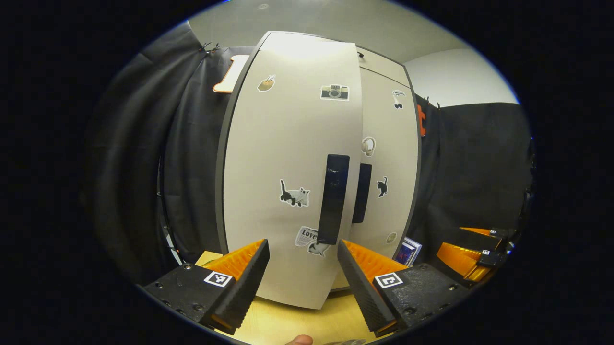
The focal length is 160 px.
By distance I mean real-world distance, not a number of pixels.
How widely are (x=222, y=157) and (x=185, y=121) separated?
1.721 ft

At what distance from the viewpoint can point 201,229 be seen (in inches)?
24.52

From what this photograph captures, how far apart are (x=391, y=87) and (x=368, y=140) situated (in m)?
0.21

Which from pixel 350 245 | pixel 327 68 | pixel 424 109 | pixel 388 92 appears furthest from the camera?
pixel 424 109

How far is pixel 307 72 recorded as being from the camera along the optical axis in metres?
0.24

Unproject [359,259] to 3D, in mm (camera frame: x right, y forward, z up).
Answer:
(45, 107, -81)

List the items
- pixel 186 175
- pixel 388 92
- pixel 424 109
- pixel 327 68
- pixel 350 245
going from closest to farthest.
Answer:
1. pixel 350 245
2. pixel 327 68
3. pixel 388 92
4. pixel 186 175
5. pixel 424 109

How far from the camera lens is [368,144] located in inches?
12.33

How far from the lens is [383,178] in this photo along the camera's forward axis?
32.8cm

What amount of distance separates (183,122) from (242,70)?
48.3 cm

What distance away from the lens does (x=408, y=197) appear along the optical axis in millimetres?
349

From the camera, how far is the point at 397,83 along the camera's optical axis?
31.8 cm

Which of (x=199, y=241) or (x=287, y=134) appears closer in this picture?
(x=287, y=134)

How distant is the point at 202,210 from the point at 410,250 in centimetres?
93.1

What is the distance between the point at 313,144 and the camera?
0.801 feet

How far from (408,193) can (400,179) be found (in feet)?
0.20

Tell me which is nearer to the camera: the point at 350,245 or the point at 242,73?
the point at 350,245

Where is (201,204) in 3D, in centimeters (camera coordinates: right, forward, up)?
(-51.8, 61.4, -16.2)

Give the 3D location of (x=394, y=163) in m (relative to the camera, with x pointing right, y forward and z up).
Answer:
(0.213, 0.330, 0.032)

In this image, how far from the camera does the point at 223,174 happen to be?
279 millimetres

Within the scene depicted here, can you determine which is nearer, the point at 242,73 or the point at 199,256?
the point at 242,73

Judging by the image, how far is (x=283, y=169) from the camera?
10.15 inches

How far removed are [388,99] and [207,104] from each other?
748mm
